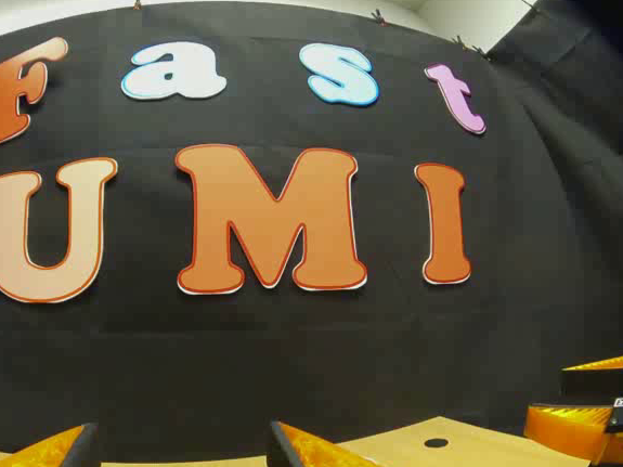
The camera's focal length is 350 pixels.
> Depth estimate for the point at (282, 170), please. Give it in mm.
808 mm.
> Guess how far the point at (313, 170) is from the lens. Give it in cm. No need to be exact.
82 cm.
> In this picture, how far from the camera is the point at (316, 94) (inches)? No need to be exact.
35 in.
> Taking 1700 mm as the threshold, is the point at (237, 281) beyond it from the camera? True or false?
False.
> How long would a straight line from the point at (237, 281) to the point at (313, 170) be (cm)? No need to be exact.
34 cm.
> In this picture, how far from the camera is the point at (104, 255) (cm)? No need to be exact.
62 cm.
